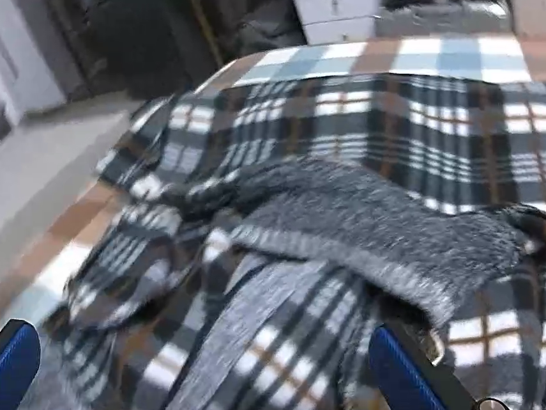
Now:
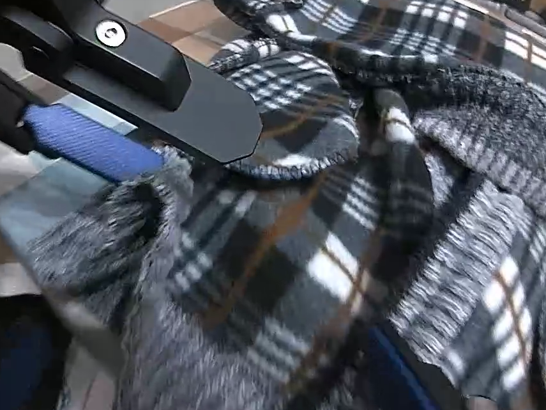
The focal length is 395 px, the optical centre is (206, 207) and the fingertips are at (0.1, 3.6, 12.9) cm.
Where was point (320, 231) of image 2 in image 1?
[157, 346]
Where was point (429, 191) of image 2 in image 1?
[220, 295]
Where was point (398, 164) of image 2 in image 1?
[204, 280]
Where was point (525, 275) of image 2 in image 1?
[298, 332]
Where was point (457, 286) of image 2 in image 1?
[217, 363]
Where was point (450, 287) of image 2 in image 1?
[212, 365]
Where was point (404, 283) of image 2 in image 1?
[189, 369]
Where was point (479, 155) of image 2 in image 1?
[277, 241]
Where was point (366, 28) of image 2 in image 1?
[207, 157]
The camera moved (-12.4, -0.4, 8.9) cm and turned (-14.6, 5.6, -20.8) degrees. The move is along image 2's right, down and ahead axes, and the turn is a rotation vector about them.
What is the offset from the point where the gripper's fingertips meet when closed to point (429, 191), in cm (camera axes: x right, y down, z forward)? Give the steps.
Same point in image 1: (220, 295)
Lens distortion: too large to triangulate
Depth by eye ~ 15.8 cm
Right of the camera ~ 10.0 cm
Down from the camera ~ -0.7 cm
From the fingertips = (right, down, depth) - fingertips = (10.0, -0.7, 15.8) - (0.1, 3.6, 12.9) = (9.9, -4.3, 2.9) cm
Between the fingers? no
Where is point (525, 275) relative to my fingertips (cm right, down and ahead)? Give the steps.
Same point in image 1: (298, 332)
Lens distortion: too large to triangulate
Depth by eye ~ 12.4 cm
Right of the camera ~ 13.4 cm
Down from the camera ~ 2.8 cm
From the fingertips = (right, down, depth) - fingertips = (13.4, 2.8, 12.4) - (0.1, 3.6, 12.9) = (13.3, -0.8, -0.5) cm
Between the fingers? no
